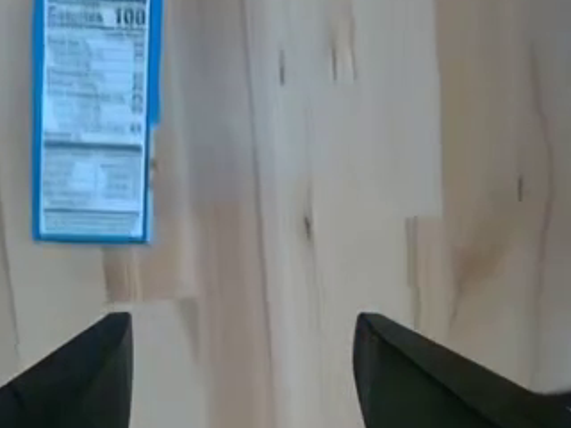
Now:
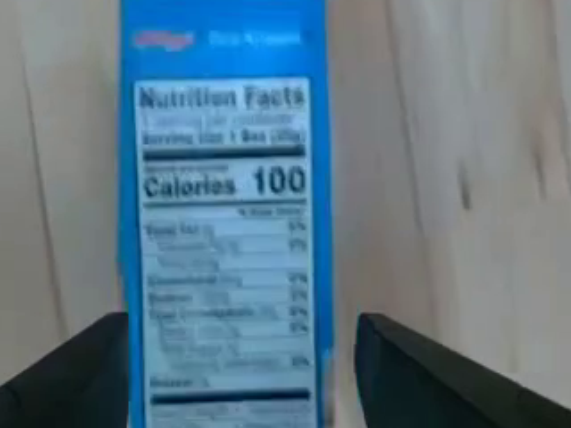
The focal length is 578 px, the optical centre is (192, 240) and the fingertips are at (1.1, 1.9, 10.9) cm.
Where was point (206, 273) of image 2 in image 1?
[82, 70]
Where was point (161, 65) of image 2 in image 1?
out of view
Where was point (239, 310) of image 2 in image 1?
[101, 94]
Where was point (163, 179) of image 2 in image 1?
[59, 8]
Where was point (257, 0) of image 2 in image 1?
out of view
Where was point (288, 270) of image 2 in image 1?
[132, 72]
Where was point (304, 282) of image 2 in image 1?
[141, 80]
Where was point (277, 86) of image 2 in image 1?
out of view
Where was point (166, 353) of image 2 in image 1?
[56, 117]
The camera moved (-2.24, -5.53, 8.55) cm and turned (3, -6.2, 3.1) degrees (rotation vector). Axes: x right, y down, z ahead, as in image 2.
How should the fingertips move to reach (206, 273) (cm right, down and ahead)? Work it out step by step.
Match in image 1: (82, 70)
Lens distortion: small
With the camera's turn undone = (82, 70) rotated by (-3, 6.2, -3.1) degrees = (139, 109)
Parallax in y = 109 - 273 = -164 px
Pixels from centre = 109 - 240 = -131 px
Depth = (focal length · move down - pixels from centre · move ahead) / parallax = (578 · (-5.53) - (-131) · 8.55) / (-164) = (-3196.34 - (-1120.05)) / (-164) = -2076.29 / (-164) = 12.7 cm
Right of the camera = (x - centre x) · depth / focal length = (206 - 192) · 12.7 / 578 = 0.3 cm
Down from the camera = (y - centre y) · depth / focal length = (273 - 240) · 12.7 / 578 = 0.7 cm
From the fingertips = (right, down, depth) - fingertips = (0.3, 0.7, 12.7) - (1.1, 1.9, 10.9) = (-0.8, -1.2, 1.8) cm
Is that point where the fingertips would close? no
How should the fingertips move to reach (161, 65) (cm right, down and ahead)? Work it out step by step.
Match in image 1: out of view, so can't triangulate
Depth ≈ 12.2 cm
Right of the camera = (x - centre x) · depth / focal length = (161 - 192) · 12.2 / 578 = -0.7 cm
Down from the camera = (y - centre y) · depth / focal length = (65 - 240) · 12.2 / 578 = -3.7 cm
From the fingertips = (right, down, depth) - fingertips = (-0.7, -3.7, 12.2) - (1.1, 1.9, 10.9) = (-1.8, -5.6, 1.3) cm
Is that point where the fingertips would close? no
